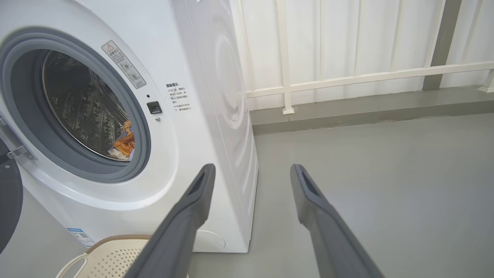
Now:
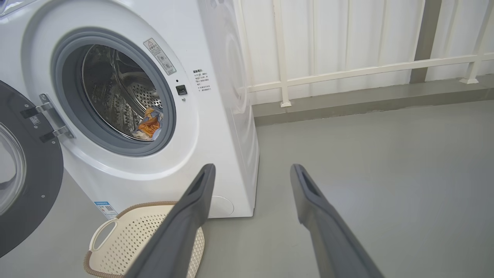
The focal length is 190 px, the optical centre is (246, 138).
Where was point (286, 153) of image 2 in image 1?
[287, 168]
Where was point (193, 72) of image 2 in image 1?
[167, 86]
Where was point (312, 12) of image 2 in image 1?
[319, 10]
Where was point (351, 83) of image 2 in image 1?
[360, 90]
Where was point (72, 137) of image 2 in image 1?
[33, 158]
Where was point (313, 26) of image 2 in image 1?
[320, 26]
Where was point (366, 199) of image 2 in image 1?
[382, 233]
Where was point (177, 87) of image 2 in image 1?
[149, 104]
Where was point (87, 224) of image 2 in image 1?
[64, 247]
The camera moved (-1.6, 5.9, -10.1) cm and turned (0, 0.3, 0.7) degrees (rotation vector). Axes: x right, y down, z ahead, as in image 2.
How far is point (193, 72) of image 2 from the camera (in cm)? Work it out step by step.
In image 1: (167, 86)
Lens distortion: small
Corrected for the turn = (167, 86) rotated by (0, -0.3, -0.7) degrees = (165, 87)
Parallax in x = 165 − 193 = -28 px
Pixels from centre = 165 − 246 = -81 px
Depth = (focal length × move right − pixels from centre × move ahead) / parallax = (190 × (-1.6) − (-81) × (-10.1)) / (-28) = (-304 − 818.1) / (-28) = -1122.1 / (-28) = 40.1 cm
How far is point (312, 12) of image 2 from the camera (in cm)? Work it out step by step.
In image 1: (319, 10)
Lens distortion: small
Corrected for the turn = (319, 10) rotated by (0, -0.3, -0.7) degrees = (316, 9)
Parallax in x = 316 − 312 = 4 px, too small to triangulate
Depth by eye ≈ 99.1 cm
